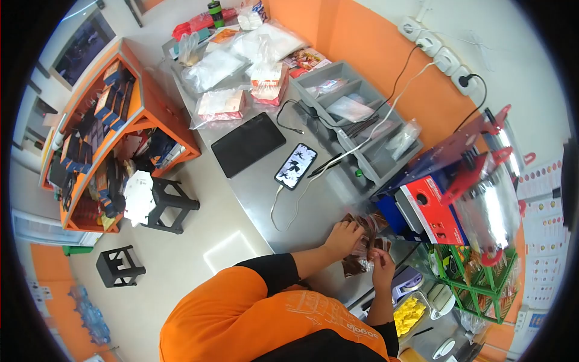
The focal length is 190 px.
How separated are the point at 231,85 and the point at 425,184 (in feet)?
2.702

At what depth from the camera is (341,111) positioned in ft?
1.979

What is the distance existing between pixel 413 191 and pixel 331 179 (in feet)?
5.007

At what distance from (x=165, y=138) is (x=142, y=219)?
0.738m

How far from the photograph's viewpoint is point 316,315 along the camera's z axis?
24.5cm

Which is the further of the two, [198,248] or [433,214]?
[198,248]

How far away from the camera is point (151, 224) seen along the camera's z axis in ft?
3.157

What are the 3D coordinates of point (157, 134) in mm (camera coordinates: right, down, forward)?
(-1193, -435, 1268)

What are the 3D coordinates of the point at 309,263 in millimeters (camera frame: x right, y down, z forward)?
(44, 207, 450)

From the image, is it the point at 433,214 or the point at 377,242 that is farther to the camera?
the point at 377,242

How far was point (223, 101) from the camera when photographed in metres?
0.617

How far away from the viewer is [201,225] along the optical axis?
1502mm

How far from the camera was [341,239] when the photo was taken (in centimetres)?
49.8

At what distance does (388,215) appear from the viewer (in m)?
0.570

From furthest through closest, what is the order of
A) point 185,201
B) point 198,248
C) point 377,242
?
point 198,248, point 185,201, point 377,242

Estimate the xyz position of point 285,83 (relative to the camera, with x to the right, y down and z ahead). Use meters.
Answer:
(-0.029, -0.403, 0.663)

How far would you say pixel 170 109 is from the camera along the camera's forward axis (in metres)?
1.270

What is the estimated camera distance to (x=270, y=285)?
1.201 m

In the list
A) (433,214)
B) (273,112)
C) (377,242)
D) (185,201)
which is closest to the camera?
(433,214)

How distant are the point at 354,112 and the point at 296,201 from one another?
14.39 inches

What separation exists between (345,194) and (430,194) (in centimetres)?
151.5

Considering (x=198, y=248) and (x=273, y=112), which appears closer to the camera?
(x=273, y=112)

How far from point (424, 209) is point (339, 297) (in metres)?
0.441
